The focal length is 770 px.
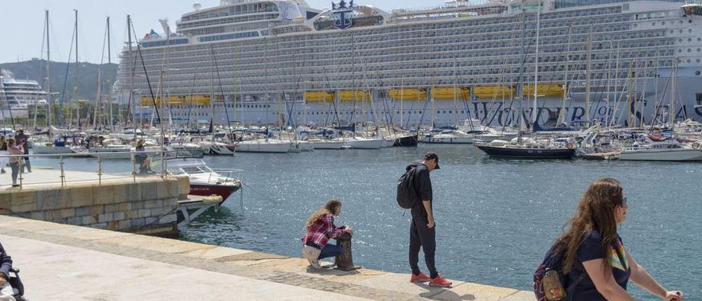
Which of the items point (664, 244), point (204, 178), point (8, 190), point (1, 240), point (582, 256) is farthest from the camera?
point (204, 178)

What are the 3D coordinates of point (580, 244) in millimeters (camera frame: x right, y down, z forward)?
(1060, 431, 3478)

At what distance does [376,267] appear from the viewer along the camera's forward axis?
1556cm

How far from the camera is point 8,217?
42.2ft

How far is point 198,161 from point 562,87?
5929cm

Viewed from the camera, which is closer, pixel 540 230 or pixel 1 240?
pixel 1 240

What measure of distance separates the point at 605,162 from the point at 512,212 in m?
25.6

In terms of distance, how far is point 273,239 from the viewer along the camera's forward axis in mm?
19203

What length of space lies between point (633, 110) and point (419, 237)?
2669 inches

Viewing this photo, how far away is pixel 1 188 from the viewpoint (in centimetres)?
1523

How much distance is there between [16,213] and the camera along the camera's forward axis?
14.9 meters

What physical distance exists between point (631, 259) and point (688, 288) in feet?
35.5

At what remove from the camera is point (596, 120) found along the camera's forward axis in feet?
212

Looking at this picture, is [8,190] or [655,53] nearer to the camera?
[8,190]

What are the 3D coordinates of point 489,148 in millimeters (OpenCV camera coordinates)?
(9306, -136, 51278)

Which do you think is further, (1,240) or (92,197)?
(92,197)

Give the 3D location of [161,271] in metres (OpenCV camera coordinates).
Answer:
(-2.03, 1.30, 8.39)

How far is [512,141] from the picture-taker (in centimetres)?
5358

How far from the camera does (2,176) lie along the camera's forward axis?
15855 millimetres

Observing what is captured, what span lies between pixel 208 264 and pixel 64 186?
26.7ft

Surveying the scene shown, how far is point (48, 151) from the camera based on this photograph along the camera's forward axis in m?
58.2

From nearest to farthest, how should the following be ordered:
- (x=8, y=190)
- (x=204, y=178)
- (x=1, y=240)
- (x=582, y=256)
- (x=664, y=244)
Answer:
1. (x=582, y=256)
2. (x=1, y=240)
3. (x=8, y=190)
4. (x=664, y=244)
5. (x=204, y=178)

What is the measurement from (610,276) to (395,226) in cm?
1787
